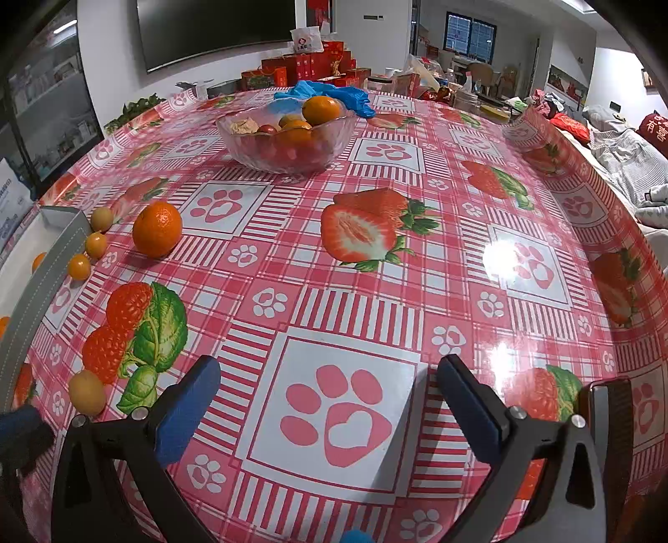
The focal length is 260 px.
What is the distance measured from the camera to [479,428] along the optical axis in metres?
0.065

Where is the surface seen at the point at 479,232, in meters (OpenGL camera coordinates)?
(0.118, 0.042, -0.171)

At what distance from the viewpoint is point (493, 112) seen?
0.538 meters

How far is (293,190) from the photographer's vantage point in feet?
0.648

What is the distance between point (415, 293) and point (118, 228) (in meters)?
0.264

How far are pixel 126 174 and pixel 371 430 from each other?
408mm

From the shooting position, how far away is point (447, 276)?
0.478ft

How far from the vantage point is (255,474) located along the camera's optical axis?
85 millimetres

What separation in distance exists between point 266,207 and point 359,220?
2.78 inches

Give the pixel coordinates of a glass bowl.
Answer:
[287, 139]

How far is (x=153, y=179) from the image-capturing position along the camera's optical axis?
232 millimetres

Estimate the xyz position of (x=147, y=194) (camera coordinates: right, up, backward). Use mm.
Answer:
(-195, 99, -214)

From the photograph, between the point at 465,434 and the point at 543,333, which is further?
the point at 543,333

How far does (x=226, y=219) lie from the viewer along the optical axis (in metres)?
0.178

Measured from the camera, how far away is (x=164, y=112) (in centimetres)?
39.9

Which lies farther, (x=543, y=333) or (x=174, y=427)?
(x=543, y=333)

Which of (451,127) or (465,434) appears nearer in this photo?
(465,434)

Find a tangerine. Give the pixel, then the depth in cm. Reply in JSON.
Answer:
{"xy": [157, 228], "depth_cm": 14.0}

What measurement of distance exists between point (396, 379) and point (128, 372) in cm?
14.6
